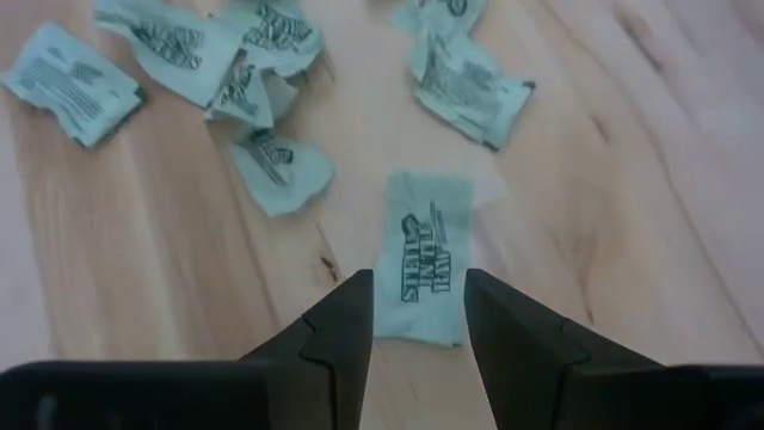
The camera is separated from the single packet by 14.1 centimeters.
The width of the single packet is 3.2 centimeters.
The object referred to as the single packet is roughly 6.1 centimeters long.
